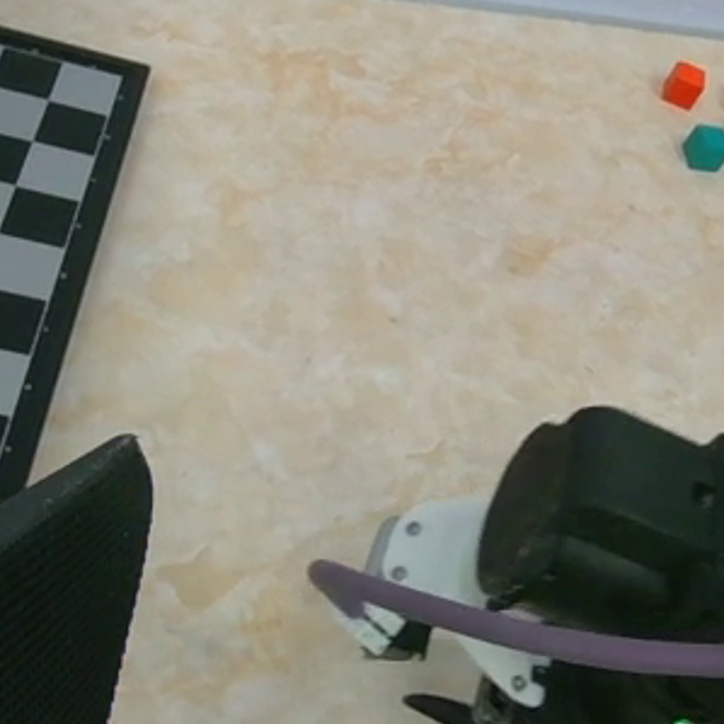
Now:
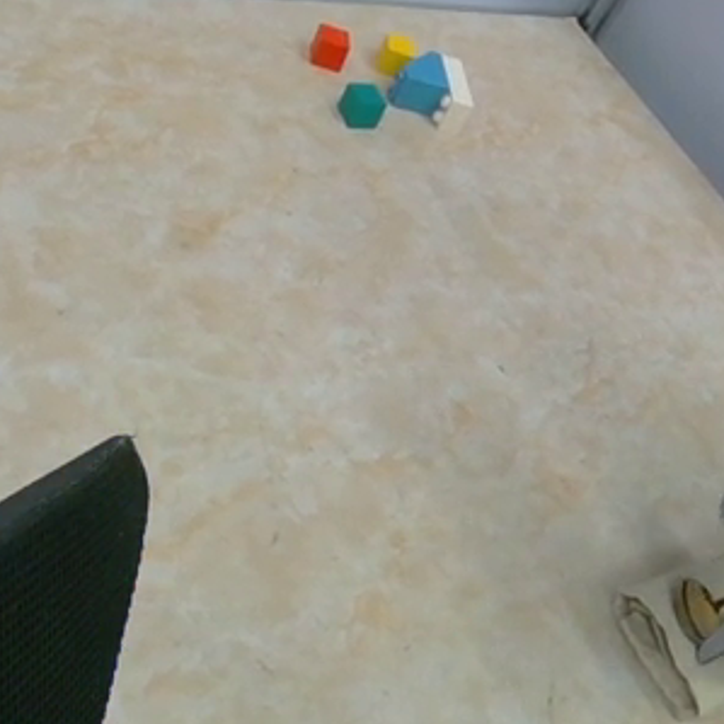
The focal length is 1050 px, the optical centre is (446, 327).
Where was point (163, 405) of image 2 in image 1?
[470, 422]
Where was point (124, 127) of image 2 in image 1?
[476, 147]
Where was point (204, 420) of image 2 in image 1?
[505, 443]
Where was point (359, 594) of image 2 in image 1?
hidden
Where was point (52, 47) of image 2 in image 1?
[422, 64]
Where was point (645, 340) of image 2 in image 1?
out of view
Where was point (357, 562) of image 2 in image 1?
hidden
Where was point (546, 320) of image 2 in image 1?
out of view
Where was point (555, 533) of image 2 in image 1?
out of view
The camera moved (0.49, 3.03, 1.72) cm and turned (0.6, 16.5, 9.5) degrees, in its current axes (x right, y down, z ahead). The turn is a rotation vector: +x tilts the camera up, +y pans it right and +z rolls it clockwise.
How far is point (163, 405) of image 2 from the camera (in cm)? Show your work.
In image 1: (470, 422)
Lens distortion: small
Without the rotation = (470, 422) rotated by (-0.6, -16.5, -9.5) degrees = (179, 457)
Parallax in y = 457 − 405 = 52 px
Pixels from centre = 457 − 327 = 130 px
Depth = (focal length × move down − pixels from centre × move ahead) / parallax = (1050 × 3.03 − 130 × 1.72) / 52 = (3181.5 − 223.6) / 52 = 2957.9 / 52 = 56.9 cm
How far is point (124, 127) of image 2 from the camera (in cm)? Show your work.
In image 1: (476, 147)
Lens distortion: small
Without the rotation = (476, 147) rotated by (-0.6, -16.5, -9.5) degrees = (138, 175)
Parallax in y = 175 − 127 = 48 px
Pixels from centre = 175 − 327 = -152 px
Depth = (focal length × move down − pixels from centre × move ahead) / parallax = (1050 × 3.03 − (-152) × 1.72) / 48 = (3181.5 − (-261.44)) / 48 = 3442.94 / 48 = 71.7 cm
